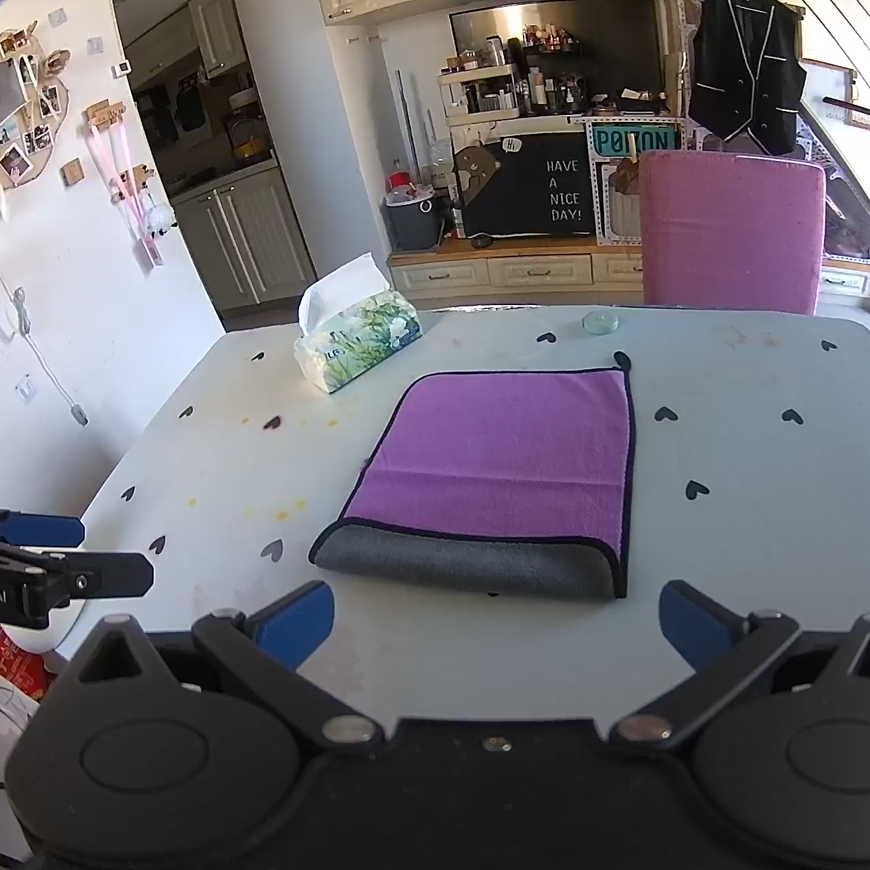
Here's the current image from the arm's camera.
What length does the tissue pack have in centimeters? 18.3 centimetres
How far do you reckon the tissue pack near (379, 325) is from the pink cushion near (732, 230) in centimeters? 154.5 centimetres
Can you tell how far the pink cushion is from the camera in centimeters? 160.3 centimetres
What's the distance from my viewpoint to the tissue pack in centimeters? 67.6 centimetres
